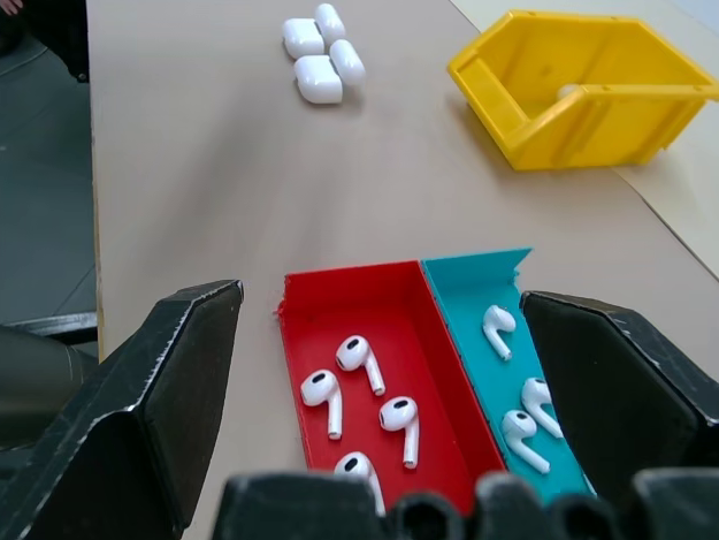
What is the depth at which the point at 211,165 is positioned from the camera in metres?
0.297

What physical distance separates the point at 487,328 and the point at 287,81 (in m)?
0.262

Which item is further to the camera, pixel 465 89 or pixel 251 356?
pixel 465 89

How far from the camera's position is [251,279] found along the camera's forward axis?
248mm

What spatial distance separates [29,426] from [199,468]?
0.411 m

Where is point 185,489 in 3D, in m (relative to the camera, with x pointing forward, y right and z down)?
(0.066, -0.026, 0.033)

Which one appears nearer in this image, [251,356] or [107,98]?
[251,356]

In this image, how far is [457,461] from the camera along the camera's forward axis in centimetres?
20.3

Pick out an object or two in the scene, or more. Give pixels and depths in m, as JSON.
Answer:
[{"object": "earbuds", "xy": [351, 354], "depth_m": 0.216}]

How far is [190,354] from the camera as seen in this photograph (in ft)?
0.225

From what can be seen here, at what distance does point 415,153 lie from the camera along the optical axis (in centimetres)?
34.2

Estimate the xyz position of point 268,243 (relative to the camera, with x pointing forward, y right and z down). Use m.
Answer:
(0.265, -0.053, -0.016)

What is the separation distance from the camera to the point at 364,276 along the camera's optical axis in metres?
0.231

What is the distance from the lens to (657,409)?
6.3 cm

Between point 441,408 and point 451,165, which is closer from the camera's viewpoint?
point 441,408

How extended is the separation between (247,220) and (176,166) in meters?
0.066

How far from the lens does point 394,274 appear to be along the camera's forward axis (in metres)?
0.236

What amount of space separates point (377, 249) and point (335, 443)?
0.120 m
